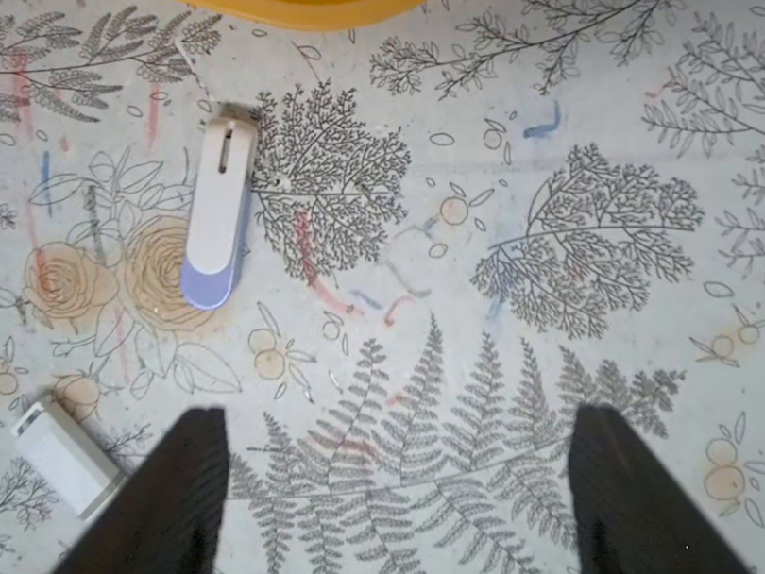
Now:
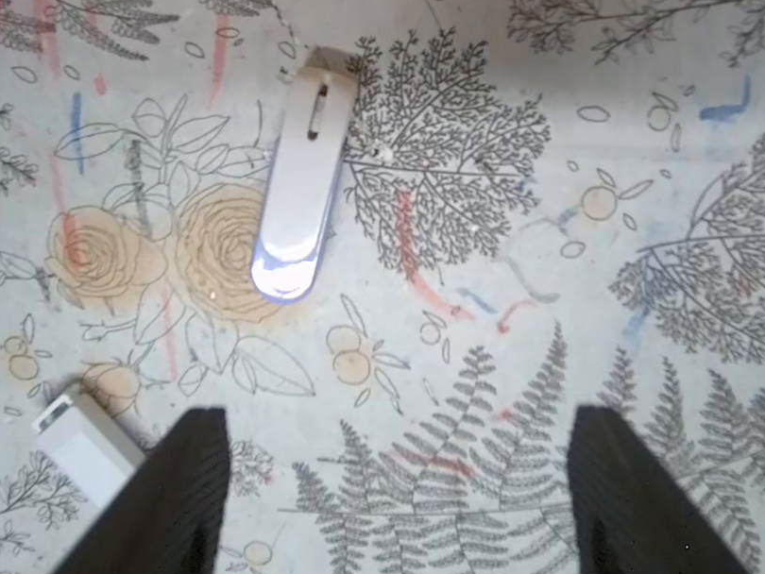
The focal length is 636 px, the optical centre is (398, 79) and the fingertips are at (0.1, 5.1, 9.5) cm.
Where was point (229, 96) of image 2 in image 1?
[162, 146]
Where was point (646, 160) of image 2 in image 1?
[487, 173]
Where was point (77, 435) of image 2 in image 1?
[50, 441]
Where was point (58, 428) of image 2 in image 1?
[32, 434]
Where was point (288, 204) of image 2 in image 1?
[207, 228]
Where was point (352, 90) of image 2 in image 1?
[253, 133]
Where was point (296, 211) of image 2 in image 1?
[213, 234]
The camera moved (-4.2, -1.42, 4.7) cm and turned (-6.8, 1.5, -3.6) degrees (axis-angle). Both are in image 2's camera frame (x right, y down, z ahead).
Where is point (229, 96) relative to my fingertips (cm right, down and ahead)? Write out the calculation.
Match in image 1: (162, 146)
Lens distortion: small
Without the rotation = (162, 146) rotated by (6.8, -1.5, 3.6) degrees = (142, 55)
Disparity in x = 142 − 229 = -87 px
Pixels from centre = 142 − 398 = -256 px
Depth = (focal length × move right − pixels from centre × move ahead) / disparity = (636 × (-4.2) − (-256) × 4.7) / (-87) = (-2671.2 − (-1203.2)) / (-87) = -1468 / (-87) = 16.9 cm
Right of the camera = (x − centre x) × depth / focal length = (229 − 398) × 16.9 / 636 = -4.5 cm
Down from the camera = (y − centre y) × depth / focal length = (96 − 79) × 16.9 / 636 = 0.5 cm
Offset = (right, down, depth) − fingertips = (-4.5, 0.5, 16.9) − (0.1, 5.1, 9.5) = (-4.6, -4.6, 7.4) cm
Between the fingers? no
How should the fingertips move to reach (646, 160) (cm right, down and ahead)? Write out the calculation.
Match in image 1: (487, 173)
Lens distortion: small
Without the rotation = (487, 173) rotated by (6.8, -1.5, 3.6) degrees = (466, 102)
Disparity in x = 466 − 646 = -180 px
Pixels from centre = 466 − 398 = 68 px
Depth = (focal length × move right − pixels from centre × move ahead) / disparity = (636 × (-4.2) − 68 × 4.7) / (-180) = (-2671.2 − 319.6) / (-180) = -2990.8 / (-180) = 16.6 cm
Right of the camera = (x − centre x) × depth / focal length = (646 − 398) × 16.6 / 636 = 6.5 cm
Down from the camera = (y − centre y) × depth / focal length = (160 − 79) × 16.6 / 636 = 2.1 cm
Offset = (right, down, depth) − fingertips = (6.5, 2.1, 16.6) − (0.1, 5.1, 9.5) = (6.4, -3.0, 7.1) cm
Between the fingers? no
